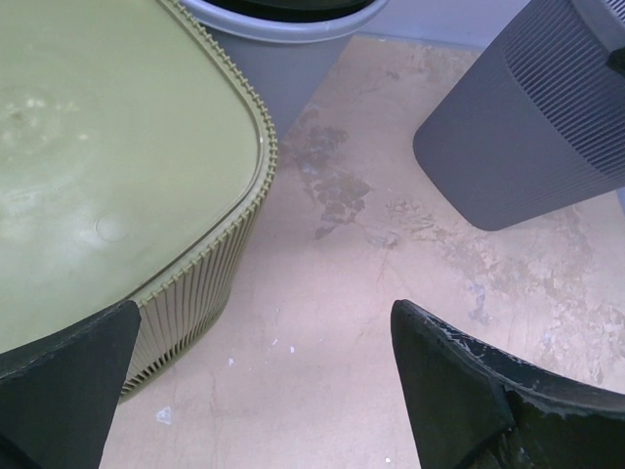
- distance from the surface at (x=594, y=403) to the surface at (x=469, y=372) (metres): 0.026
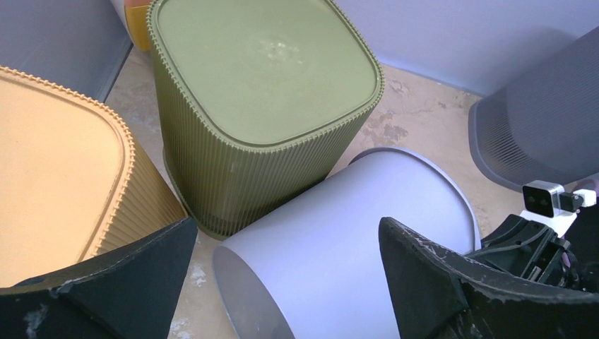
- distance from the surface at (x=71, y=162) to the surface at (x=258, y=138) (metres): 0.131
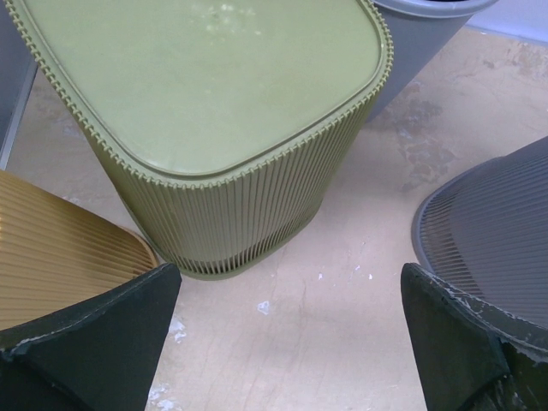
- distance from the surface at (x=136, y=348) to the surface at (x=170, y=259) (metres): 0.344
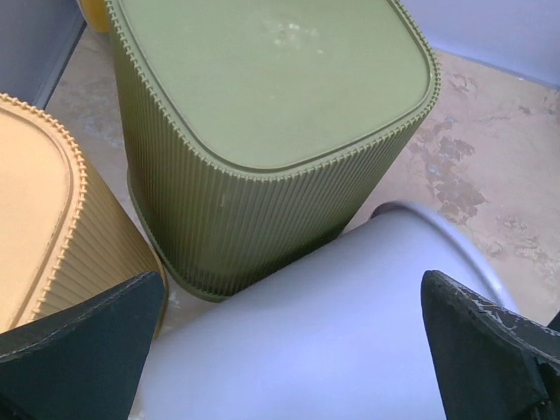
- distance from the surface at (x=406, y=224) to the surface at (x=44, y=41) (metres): 0.514
